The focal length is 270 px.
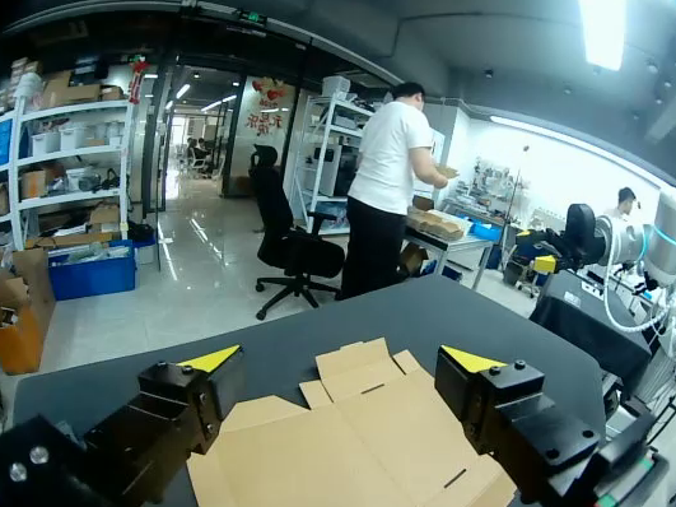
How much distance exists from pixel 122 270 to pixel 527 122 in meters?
5.568

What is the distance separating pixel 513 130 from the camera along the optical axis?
3715mm

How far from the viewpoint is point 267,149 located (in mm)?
1662

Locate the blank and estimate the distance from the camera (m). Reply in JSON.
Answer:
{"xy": [348, 459], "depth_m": 0.259}

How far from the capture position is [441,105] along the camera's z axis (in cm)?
404.7

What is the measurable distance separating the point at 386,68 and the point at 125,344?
13.932 feet

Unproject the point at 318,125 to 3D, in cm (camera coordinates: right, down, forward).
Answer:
(-21.7, -145.1, 279.6)

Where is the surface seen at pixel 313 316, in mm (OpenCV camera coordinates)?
(-51, 132, 552)

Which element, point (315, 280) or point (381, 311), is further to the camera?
point (315, 280)

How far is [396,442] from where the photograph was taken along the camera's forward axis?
289 millimetres

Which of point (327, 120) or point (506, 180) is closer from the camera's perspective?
point (327, 120)

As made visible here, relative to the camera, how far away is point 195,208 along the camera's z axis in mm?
3787

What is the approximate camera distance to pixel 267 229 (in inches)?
65.15

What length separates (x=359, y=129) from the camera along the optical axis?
3.087 m

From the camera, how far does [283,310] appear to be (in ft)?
5.964

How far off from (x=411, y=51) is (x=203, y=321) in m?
4.206

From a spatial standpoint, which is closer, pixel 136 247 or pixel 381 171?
pixel 381 171

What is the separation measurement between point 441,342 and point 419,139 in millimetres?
1033
